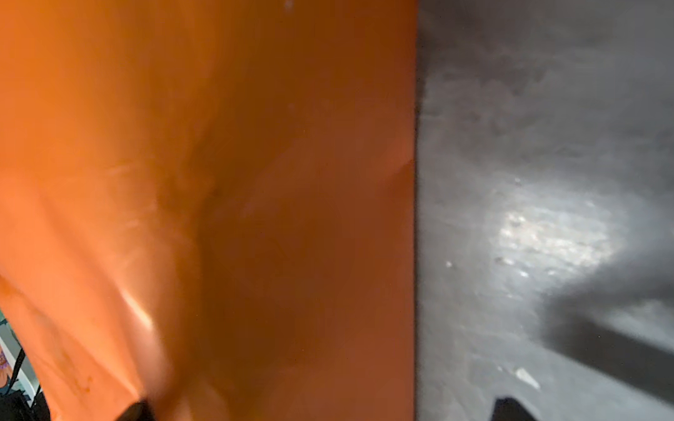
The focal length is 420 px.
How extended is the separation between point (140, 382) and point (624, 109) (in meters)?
0.104

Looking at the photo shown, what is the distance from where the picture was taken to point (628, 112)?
0.247 ft

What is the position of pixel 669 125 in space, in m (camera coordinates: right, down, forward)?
(0.056, -0.014, 0.072)

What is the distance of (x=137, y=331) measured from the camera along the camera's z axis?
0.078 metres

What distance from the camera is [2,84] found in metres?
0.062

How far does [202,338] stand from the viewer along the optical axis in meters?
0.079

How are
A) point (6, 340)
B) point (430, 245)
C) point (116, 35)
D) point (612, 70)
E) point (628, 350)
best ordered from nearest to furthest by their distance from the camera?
point (116, 35)
point (612, 70)
point (628, 350)
point (430, 245)
point (6, 340)

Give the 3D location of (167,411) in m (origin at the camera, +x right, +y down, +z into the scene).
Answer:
(-0.034, 0.038, 0.086)

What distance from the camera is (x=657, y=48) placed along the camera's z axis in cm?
6.9

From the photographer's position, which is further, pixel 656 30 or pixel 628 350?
pixel 628 350

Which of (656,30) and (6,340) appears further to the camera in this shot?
(6,340)

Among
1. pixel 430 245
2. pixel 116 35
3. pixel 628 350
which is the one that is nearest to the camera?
pixel 116 35

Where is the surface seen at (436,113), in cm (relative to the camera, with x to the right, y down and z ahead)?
(2.3, -2.1, 9.8)

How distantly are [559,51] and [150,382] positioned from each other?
0.322 ft

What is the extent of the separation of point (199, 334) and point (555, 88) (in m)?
0.080

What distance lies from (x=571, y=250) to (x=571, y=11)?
0.046 metres

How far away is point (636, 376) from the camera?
96 millimetres

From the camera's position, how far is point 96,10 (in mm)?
52

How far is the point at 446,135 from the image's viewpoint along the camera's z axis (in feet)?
0.323

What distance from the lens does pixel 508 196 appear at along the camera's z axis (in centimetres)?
9.6

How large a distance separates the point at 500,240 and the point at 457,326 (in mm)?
31

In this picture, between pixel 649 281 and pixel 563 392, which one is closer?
pixel 649 281

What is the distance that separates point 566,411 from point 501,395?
0.053 feet
